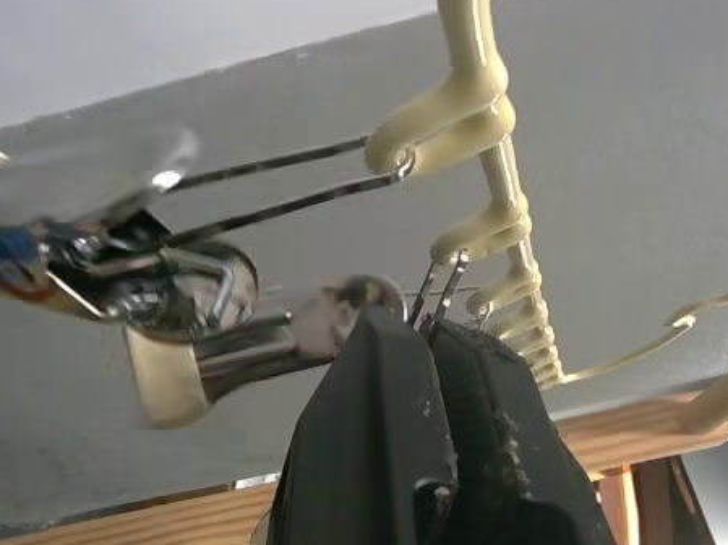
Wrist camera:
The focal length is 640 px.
Depth of pixel 464,130 from the viewer? Round it.

about 4 inches

closer to camera: pixel 568,469 or pixel 660,98?

pixel 568,469

Depth estimate for pixel 396,143, please. Round it.

about 4 inches

is pixel 654,263 further away than 60 inches from cam
Reply YES or NO.

NO

Would pixel 537,510 be more than 5 inches from the camera in this shot? Reply YES or NO.

NO

Judging from the image, how far is pixel 654,263 from pixel 446,508? Round it.

about 25 inches

quick q: pixel 446,508 under 5.7 inches from the cam? Reply YES or NO.

YES

